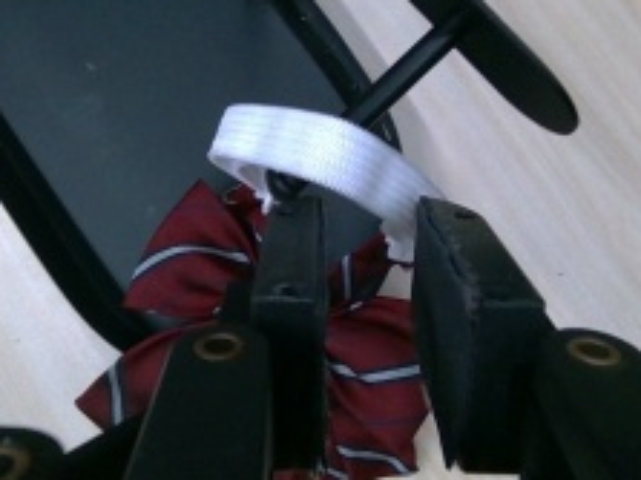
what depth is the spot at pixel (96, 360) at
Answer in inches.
11.2
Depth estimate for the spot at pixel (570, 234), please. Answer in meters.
0.280
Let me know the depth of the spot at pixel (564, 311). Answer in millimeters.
279
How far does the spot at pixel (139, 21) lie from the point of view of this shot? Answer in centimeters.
28.4
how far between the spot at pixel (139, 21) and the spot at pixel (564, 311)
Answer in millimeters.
234
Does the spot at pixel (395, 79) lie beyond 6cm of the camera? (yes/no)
Yes.
